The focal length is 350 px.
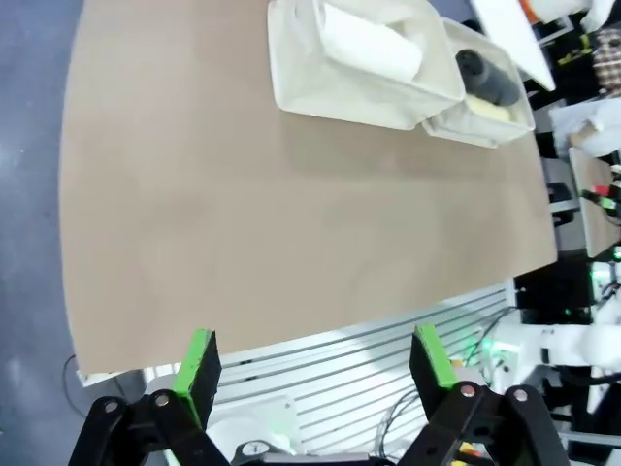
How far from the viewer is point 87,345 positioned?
1.081ft

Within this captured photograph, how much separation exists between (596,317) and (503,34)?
1.529 m

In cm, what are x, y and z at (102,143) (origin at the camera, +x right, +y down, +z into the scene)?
(-25.0, -11.5, 36.4)

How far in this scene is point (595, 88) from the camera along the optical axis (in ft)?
7.739

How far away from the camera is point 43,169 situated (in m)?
0.890

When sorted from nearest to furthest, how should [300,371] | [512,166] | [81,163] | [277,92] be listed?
[81,163] < [277,92] < [300,371] < [512,166]

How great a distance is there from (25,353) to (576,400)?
2.961 metres

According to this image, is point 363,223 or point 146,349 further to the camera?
point 363,223

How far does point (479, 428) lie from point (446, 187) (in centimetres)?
62.4

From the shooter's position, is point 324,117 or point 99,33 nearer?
point 99,33

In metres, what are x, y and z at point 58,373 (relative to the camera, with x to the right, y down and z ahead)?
(-0.772, 0.415, 0.830)

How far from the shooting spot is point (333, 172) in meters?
0.522

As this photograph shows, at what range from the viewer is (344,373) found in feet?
2.151

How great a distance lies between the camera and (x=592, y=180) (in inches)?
62.96

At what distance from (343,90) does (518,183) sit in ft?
2.059

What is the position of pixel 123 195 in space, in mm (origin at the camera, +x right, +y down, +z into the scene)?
(-219, -50, 373)

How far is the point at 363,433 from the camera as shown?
660 mm

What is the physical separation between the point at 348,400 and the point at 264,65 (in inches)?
24.72

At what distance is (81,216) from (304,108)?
1.124 feet

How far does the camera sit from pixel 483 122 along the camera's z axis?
595mm

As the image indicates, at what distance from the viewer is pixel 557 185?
2155 mm

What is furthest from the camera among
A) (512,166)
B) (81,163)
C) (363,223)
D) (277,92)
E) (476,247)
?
(512,166)

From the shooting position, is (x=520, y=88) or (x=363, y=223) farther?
(x=520, y=88)
